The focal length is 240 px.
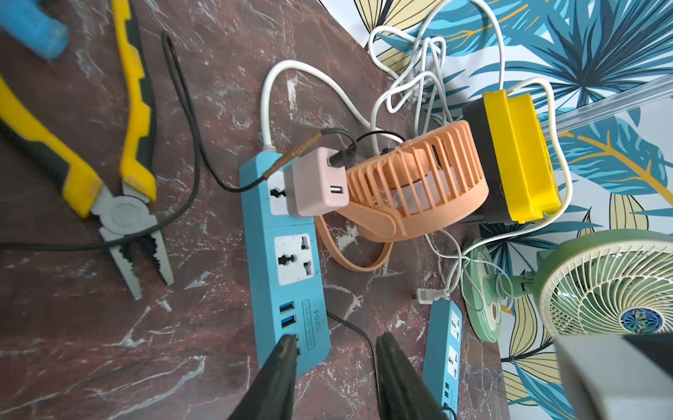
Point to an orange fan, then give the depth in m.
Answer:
[419, 177], 0.194 m

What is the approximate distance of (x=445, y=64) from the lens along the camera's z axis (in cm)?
47.1

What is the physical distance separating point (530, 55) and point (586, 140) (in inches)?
12.64

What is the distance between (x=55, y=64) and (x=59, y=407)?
16.9 centimetres

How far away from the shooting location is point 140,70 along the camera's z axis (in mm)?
147

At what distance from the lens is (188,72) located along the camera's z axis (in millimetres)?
184

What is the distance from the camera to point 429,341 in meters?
0.357

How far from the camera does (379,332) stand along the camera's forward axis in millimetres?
287

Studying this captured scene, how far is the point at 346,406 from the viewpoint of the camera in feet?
0.760

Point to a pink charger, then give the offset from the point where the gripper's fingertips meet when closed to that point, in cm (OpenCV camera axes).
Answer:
[316, 186], offset (-1.3, -6.5, 6.9)

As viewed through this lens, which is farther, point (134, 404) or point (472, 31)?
point (472, 31)

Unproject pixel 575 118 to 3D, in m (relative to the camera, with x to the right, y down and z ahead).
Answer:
(0.625, -0.221, 0.612)

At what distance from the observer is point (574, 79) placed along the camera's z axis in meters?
0.519

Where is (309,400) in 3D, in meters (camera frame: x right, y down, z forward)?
(-0.022, 0.156, 0.205)

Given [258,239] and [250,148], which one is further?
[250,148]

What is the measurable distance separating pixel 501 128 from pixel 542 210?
0.116m

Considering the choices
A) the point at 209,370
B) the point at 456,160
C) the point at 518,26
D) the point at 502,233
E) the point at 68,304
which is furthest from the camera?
the point at 502,233

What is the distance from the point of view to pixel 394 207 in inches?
7.54

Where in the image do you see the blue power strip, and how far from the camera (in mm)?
(284, 254), 182 mm

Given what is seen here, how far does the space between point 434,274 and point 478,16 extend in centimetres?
41.1
